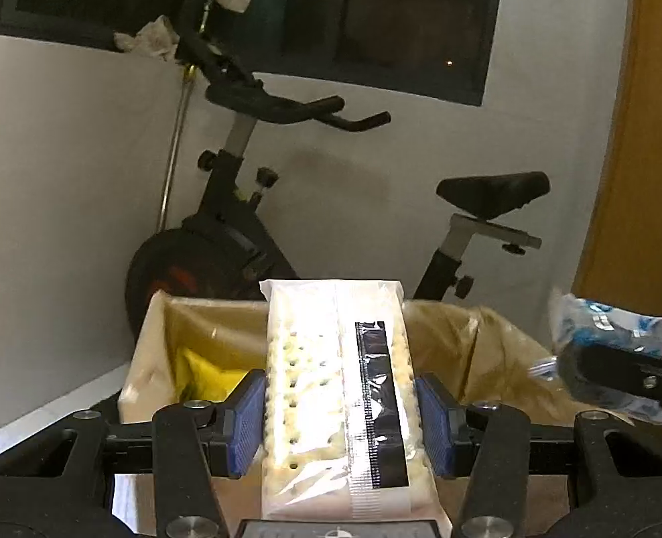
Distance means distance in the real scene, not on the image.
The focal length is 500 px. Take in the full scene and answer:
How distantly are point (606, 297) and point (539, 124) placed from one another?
665 mm

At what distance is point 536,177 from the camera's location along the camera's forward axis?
91.4 centimetres

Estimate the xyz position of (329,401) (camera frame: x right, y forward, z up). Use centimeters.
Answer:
(-0.1, 13.2, -3.5)

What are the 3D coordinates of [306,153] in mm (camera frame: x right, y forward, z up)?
(-70, 1417, 328)

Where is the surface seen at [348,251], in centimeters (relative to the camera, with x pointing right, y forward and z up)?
(5.0, 142.4, 4.9)

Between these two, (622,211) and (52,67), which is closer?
(622,211)

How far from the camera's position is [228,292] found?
48.27 inches

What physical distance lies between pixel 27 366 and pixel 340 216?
962mm

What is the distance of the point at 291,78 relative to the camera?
56.04 inches

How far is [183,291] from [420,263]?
24.92 inches

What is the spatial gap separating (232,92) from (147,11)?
0.68 meters

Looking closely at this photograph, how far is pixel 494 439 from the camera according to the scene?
0.09 meters

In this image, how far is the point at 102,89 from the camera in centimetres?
118.4

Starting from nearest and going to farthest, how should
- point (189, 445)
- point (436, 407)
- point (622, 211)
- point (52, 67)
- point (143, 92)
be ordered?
point (189, 445) → point (436, 407) → point (622, 211) → point (52, 67) → point (143, 92)

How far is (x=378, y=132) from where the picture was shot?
1.33m

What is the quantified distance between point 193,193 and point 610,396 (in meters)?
1.48

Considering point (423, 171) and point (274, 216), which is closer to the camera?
point (423, 171)

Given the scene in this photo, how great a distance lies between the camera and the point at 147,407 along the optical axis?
22.6cm

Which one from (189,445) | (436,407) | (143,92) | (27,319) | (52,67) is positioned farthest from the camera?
(143,92)

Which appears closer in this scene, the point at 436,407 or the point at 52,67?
the point at 436,407

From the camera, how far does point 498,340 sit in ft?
1.35

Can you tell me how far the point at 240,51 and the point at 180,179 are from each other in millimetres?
466

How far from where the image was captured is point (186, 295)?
4.219 feet
